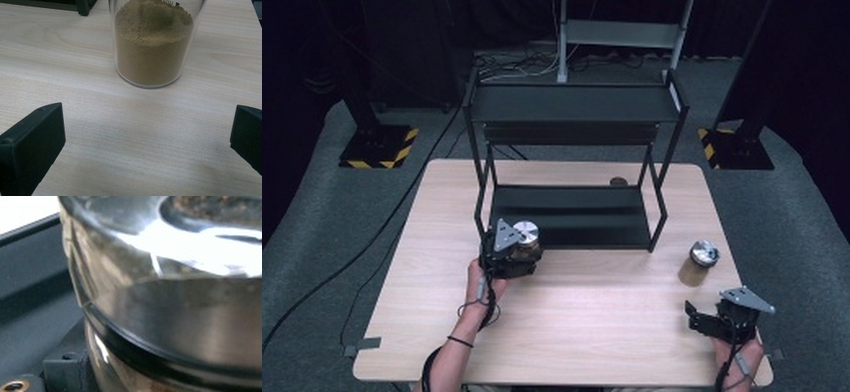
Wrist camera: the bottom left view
(1) Which is closer: the spot at pixel x=5, y=224, the spot at pixel x=54, y=268?
Solution: The spot at pixel x=54, y=268
(2) Tell me the distance from the viewpoint to the spot at pixel x=19, y=250. A rough figure will do. Say it as you would aloud.
Solution: Twenty-seven centimetres
(3) Which of the spot at pixel x=21, y=324 or the spot at pixel x=57, y=255 is the shorter distance from the camera?
Solution: The spot at pixel x=21, y=324
(4) The spot at pixel x=57, y=255 and the spot at pixel x=11, y=287: distance? A rough figure will do. Say it as you would aloud.
Solution: Four centimetres
